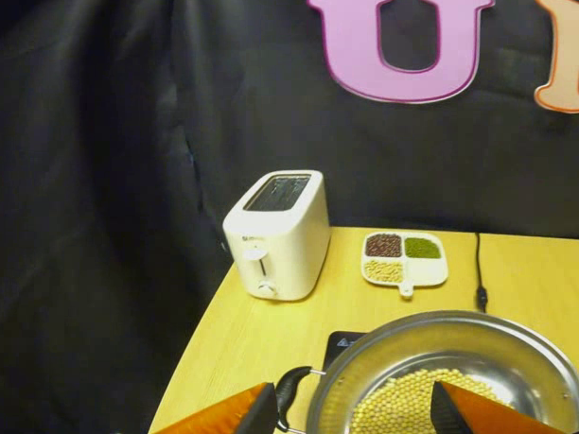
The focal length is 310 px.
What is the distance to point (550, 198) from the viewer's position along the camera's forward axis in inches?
17.29

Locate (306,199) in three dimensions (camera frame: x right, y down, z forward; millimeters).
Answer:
(25, -32, 476)

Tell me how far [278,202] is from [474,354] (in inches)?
14.40

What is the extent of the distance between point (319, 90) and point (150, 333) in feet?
2.00

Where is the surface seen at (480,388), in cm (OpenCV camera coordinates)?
(20.9, 21.6, 23.7)

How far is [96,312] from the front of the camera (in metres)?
0.41

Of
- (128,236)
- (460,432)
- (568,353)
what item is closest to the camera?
(460,432)

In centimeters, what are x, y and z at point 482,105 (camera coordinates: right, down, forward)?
(30.6, -23.2, 40.5)

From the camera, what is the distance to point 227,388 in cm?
35.1

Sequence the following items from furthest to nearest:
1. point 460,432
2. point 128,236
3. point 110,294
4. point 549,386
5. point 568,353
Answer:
point 128,236
point 110,294
point 568,353
point 549,386
point 460,432

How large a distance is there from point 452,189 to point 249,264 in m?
0.40

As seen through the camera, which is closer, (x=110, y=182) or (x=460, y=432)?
(x=460, y=432)

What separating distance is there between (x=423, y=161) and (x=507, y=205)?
20.7cm

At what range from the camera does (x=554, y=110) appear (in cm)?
34.6

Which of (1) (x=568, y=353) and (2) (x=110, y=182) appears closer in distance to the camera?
(1) (x=568, y=353)

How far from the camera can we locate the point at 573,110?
32.4cm

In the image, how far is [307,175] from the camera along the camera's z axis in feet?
1.82

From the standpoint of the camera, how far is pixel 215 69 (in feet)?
1.73

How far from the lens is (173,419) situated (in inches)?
12.10

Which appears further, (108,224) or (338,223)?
(338,223)

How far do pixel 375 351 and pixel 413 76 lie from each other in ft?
1.54

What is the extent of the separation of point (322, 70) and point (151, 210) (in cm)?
44.1

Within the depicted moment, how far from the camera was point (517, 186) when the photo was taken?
1.500 feet
